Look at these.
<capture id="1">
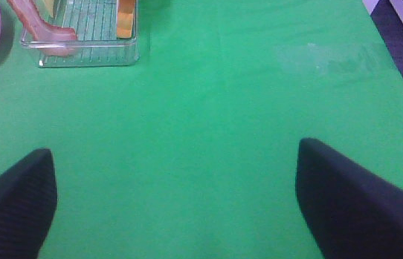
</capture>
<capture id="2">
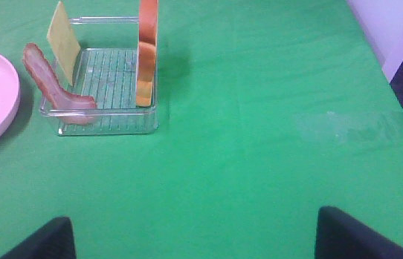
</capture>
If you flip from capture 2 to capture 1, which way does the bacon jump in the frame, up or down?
up
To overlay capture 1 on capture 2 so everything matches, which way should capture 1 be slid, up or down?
down
